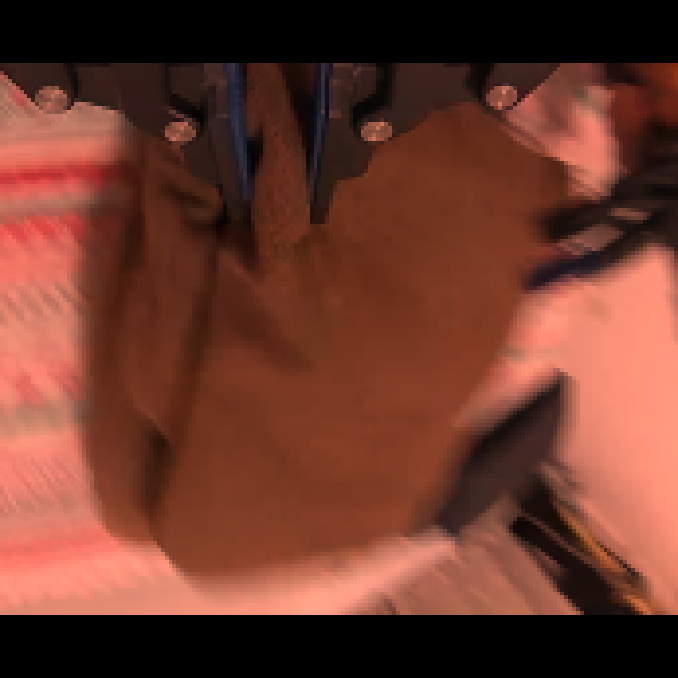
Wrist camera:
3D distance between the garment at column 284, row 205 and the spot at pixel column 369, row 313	6.9 cm.
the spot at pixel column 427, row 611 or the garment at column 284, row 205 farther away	The spot at pixel column 427, row 611.
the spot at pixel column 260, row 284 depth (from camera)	13.1 cm.
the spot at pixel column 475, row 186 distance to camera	17.1 cm.
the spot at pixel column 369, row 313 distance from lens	16.4 cm.
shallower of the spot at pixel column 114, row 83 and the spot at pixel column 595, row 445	The spot at pixel column 114, row 83.
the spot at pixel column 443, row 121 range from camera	16.0 cm.
